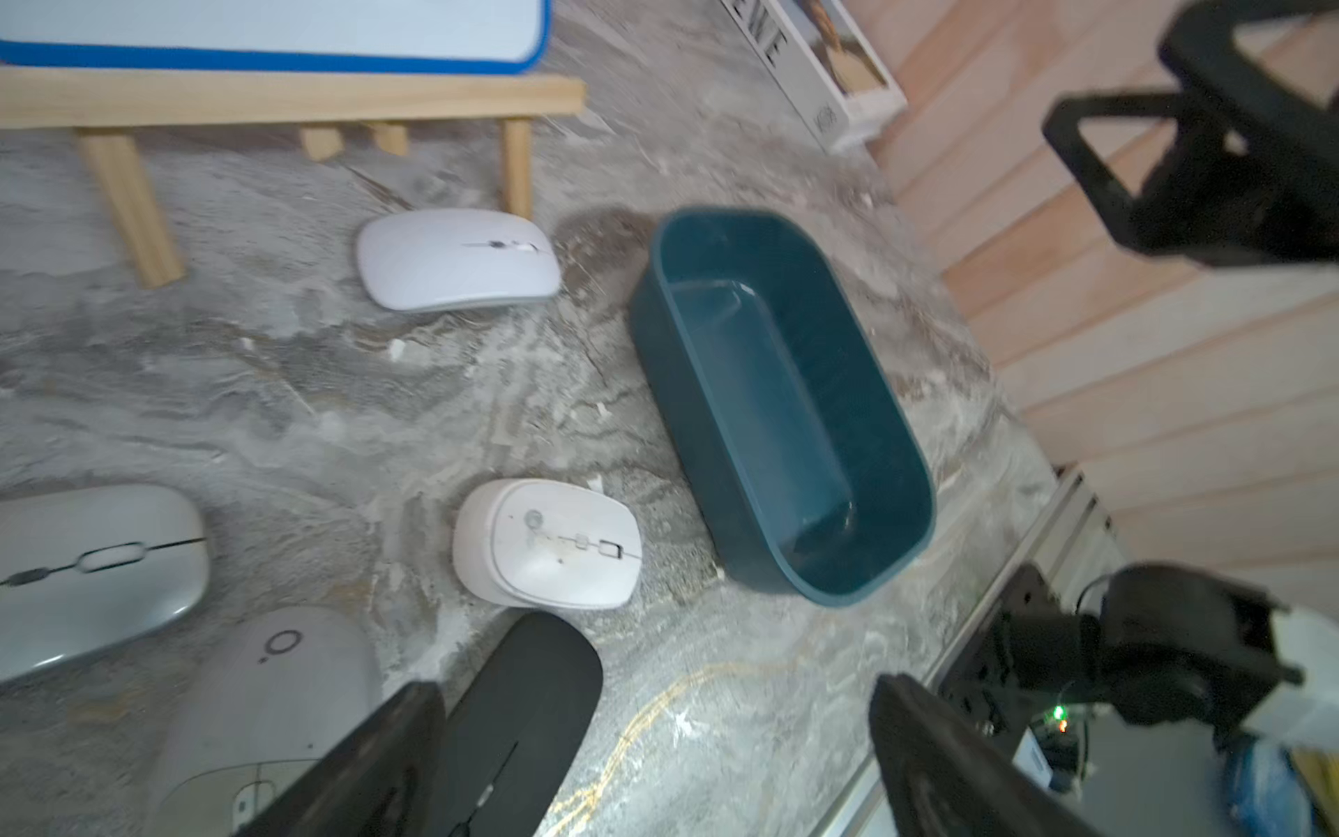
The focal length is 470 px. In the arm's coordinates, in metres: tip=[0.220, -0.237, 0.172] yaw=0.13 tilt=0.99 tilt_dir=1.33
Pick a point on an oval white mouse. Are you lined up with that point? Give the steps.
Oval white mouse: at (546, 545)
Going straight down, the gripper lands at: (501, 670)
Offset right in the image ~ 0.011 m
Offset up in the image ~ 0.051 m
Image right, in the arm's axes = (cos(yaw), sin(yaw)) = (cos(0.13), sin(0.13)) = (0.992, 0.130)
Image up, in the arm's axes = (-sin(yaw), cos(yaw)) = (-0.130, 0.992)
Move = offset right * image right + offset up * image up = 0.011 * (0.992, 0.130) + 0.051 * (-0.130, 0.992) = (0.004, 0.052) m
Goal = tip + move = (0.220, -0.237) + (0.004, 0.052) = (0.224, -0.185) m
Length of the move = sqrt(0.004**2 + 0.052**2) = 0.052 m
Lined up (within 0.02 m)? 0.052 >= 0.02, so no
